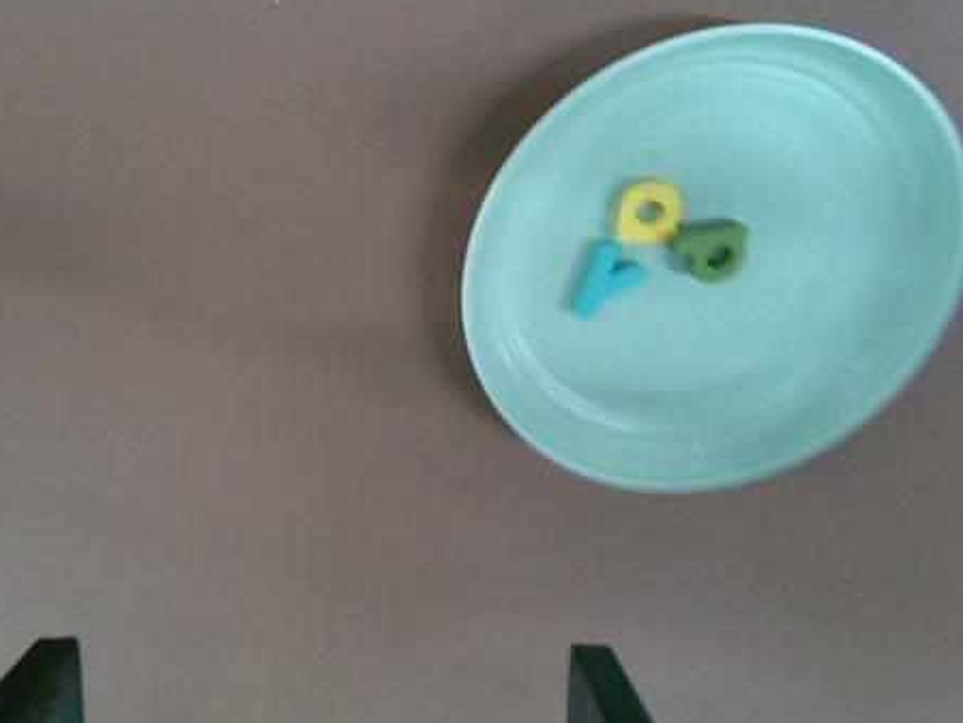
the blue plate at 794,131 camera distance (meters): 0.32
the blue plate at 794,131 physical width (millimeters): 197
